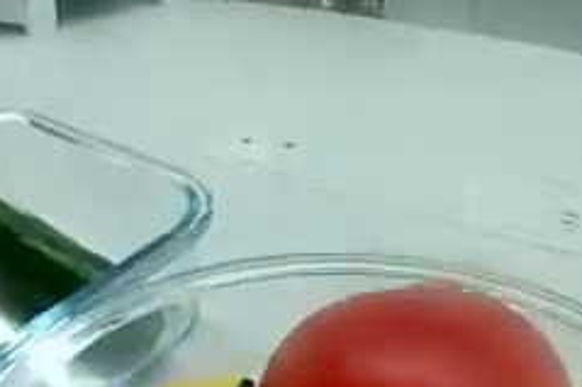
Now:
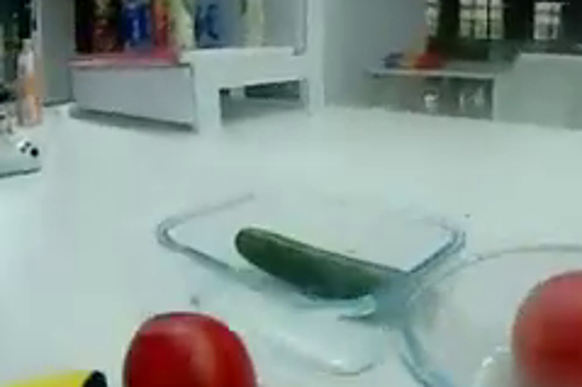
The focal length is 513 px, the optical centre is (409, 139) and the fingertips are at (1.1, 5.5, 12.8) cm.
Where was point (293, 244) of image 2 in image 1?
out of view
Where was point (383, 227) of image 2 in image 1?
[117, 183]
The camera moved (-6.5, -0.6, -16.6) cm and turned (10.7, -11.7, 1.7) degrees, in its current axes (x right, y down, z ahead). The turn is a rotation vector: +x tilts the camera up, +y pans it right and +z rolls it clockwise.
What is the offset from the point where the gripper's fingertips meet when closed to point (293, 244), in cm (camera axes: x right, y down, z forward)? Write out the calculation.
In image 1: out of view, so can't triangulate
Estimated depth ~ 37.1 cm
Right of the camera ~ -8.7 cm
Down from the camera ~ 7.9 cm
From the fingertips = (right, down, depth) - fingertips = (-8.7, 7.9, 37.1) - (1.1, 5.5, 12.8) = (-9.8, 2.4, 24.3) cm
If I closed now, would that point be between the fingertips? no
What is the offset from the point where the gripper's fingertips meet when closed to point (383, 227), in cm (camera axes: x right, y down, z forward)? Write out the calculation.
In image 1: (117, 183)
Lens distortion: too large to triangulate
Estimated depth ~ 38.3 cm
Right of the camera = (x - centre x) * depth / focal length = (383 - 409) * 38.3 / 513 = -1.9 cm
Down from the camera = (y - centre y) * depth / focal length = (227 - 139) * 38.3 / 513 = 6.6 cm
From the fingertips = (right, down, depth) - fingertips = (-1.9, 6.6, 38.3) - (1.1, 5.5, 12.8) = (-3.0, 1.1, 25.5) cm
If I closed now, would that point be between the fingertips? no
